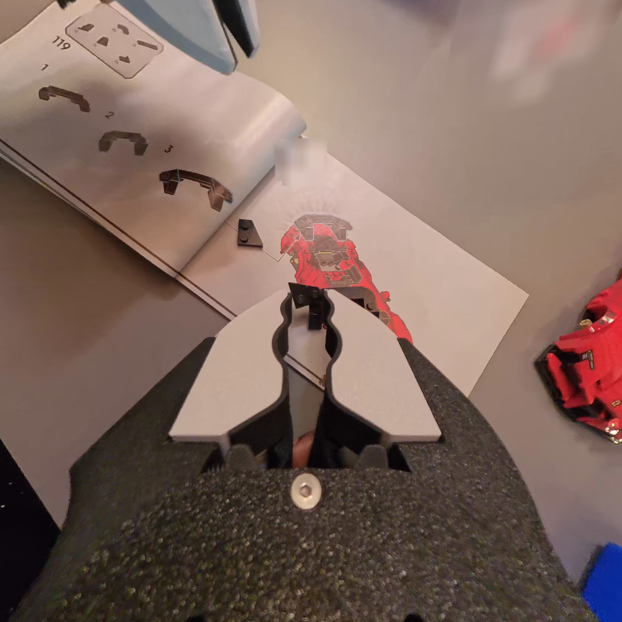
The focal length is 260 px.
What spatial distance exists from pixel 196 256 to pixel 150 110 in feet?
0.320

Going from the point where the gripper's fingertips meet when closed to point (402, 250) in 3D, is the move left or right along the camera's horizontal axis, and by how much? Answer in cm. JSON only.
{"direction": "right", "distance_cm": 6.1}

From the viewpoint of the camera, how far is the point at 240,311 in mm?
156

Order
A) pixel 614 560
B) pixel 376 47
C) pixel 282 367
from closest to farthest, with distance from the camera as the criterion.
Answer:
pixel 282 367 → pixel 614 560 → pixel 376 47

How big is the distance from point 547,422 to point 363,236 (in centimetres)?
16.0

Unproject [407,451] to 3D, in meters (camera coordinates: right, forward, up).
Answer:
(0.022, 0.061, -0.033)

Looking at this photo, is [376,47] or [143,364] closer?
[143,364]

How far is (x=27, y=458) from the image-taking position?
0.451 ft

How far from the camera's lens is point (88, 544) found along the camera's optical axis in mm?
46

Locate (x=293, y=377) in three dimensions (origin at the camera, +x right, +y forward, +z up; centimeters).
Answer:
(-1.0, 15.4, -3.9)

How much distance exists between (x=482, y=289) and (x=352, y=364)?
133 millimetres

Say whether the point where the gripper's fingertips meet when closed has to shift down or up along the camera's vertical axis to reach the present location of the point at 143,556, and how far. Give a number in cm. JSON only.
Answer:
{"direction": "down", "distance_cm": 4.8}

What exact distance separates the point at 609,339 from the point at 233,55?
0.731 ft

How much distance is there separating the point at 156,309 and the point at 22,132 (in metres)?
0.138

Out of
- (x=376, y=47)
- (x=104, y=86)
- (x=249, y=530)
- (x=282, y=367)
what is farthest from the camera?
(x=376, y=47)

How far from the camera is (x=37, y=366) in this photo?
14.5 centimetres

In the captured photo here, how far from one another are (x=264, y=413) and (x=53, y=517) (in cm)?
15.8

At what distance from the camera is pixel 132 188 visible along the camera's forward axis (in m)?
0.147

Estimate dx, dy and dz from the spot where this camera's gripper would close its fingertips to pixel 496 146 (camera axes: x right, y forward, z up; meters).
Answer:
(0.134, 0.042, 0.109)

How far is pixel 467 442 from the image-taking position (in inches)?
2.46

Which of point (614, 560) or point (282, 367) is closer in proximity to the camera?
point (282, 367)

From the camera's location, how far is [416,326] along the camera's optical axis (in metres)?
0.163

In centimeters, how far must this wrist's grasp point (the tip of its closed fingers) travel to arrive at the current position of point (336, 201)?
7.1

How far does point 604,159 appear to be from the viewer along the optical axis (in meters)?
0.191

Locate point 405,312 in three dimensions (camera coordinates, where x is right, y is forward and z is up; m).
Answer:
(0.059, 0.164, -0.001)

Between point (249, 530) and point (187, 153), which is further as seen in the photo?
point (187, 153)

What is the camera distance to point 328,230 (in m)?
0.168
